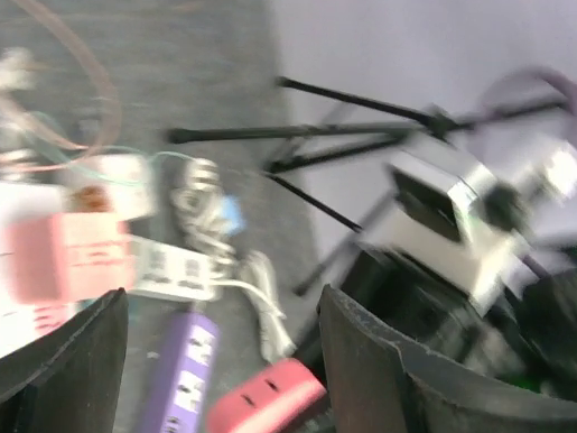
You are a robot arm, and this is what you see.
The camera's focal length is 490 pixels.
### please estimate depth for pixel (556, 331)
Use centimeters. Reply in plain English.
From where the picture was taken, pixel (556, 331) is about 26.7 centimeters away.

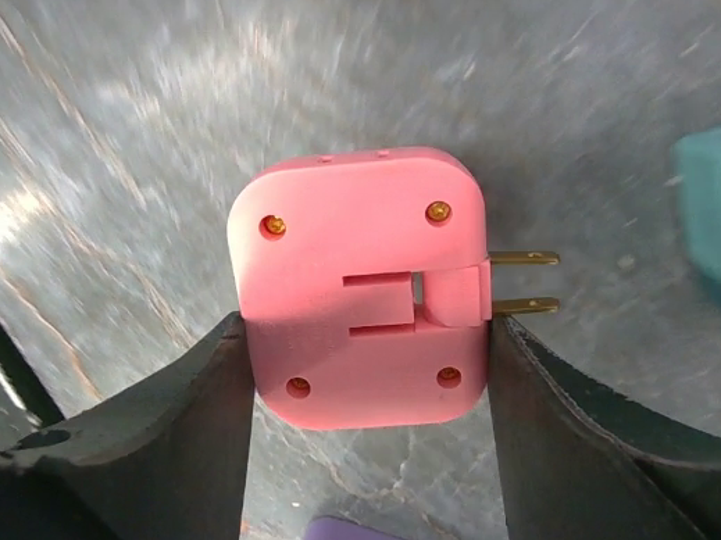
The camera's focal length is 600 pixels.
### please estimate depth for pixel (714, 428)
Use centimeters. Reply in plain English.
From where the picture was taken, pixel (714, 428) is about 17.8 centimeters away.

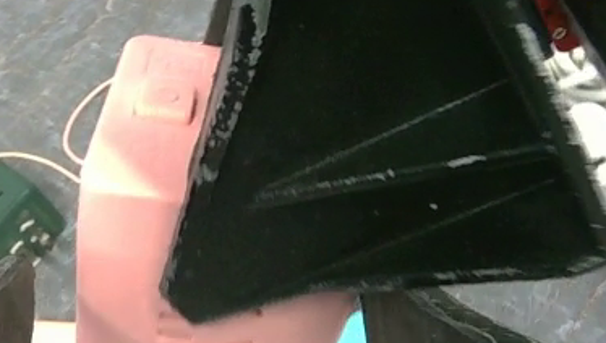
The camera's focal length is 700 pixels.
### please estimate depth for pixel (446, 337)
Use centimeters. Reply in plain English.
From where the picture was taken, pixel (446, 337) is about 10.2 centimeters away.

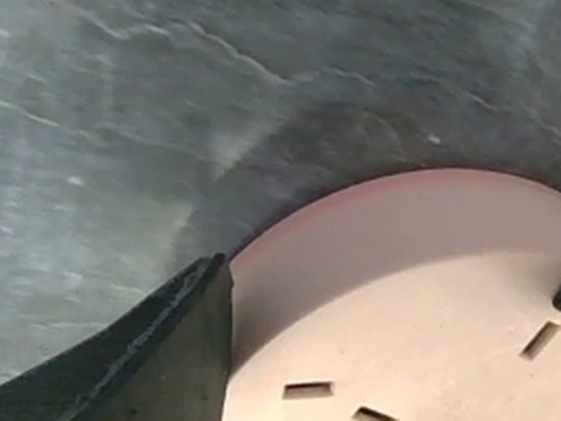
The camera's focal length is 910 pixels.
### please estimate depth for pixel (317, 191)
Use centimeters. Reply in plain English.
From where the picture was taken, pixel (317, 191) is about 16.6 centimeters away.

